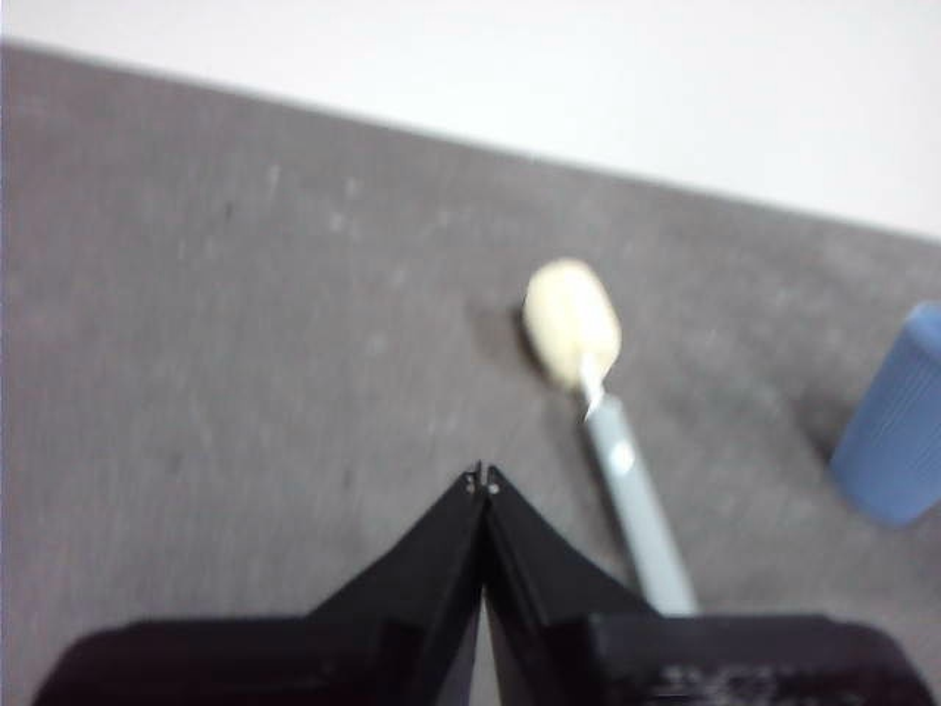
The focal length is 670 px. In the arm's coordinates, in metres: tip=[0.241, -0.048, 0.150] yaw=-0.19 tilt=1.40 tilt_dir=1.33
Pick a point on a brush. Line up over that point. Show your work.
Brush: at (603, 427)
Where the gripper would land: below the image
Error right in the image ≈ 0.098 m
Error up in the image ≈ 0.194 m
Image right, in the arm's axes = (cos(yaw), sin(yaw)) = (cos(-0.19), sin(-0.19)) = (0.982, -0.189)
Image up, in the arm's axes = (-sin(yaw), cos(yaw)) = (0.189, 0.982)
Move = error right × image right + error up × image up = 0.098 × (0.982, -0.189) + 0.194 × (0.189, 0.982) = (0.133, 0.172) m
Target = tip + move = (0.241, -0.048) + (0.133, 0.172) = (0.374, 0.124) m
Length of the move = √(0.133² + 0.172²) = 0.217 m
Lined up already (within 0.02 m)? 0.217 ≥ 0.02, so no
